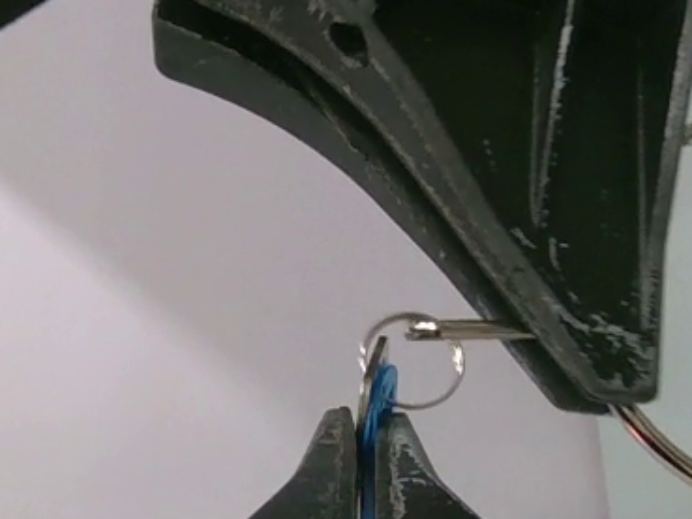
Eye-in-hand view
What's the depth of the spot at pixel <75, 437> in this frame? Roughly 65.5 cm
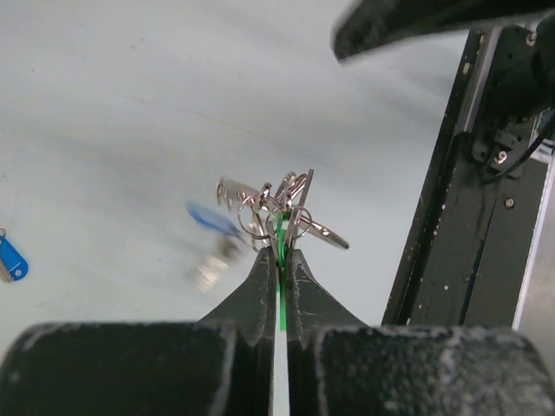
What's the depth of the spot at pixel <192, 237> in this frame? Roughly 37.5 cm
